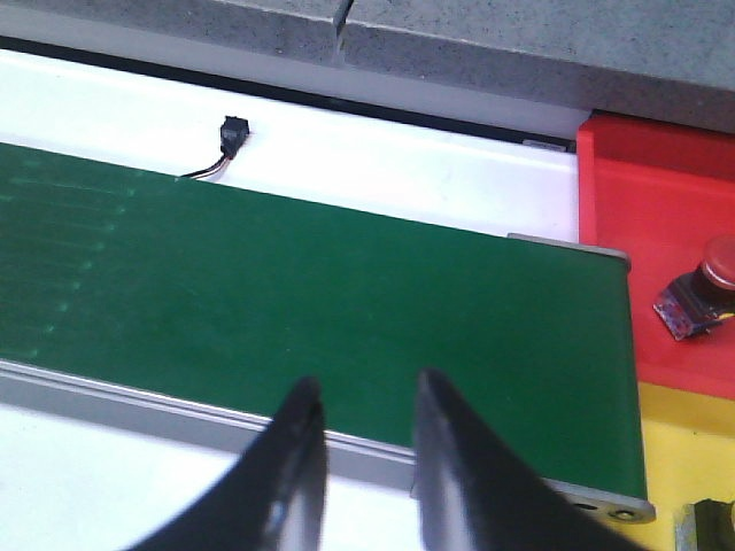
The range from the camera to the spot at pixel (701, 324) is 15.0 in.
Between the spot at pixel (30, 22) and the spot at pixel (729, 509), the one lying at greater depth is the spot at pixel (30, 22).
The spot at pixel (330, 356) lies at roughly 12.2 in from the camera.
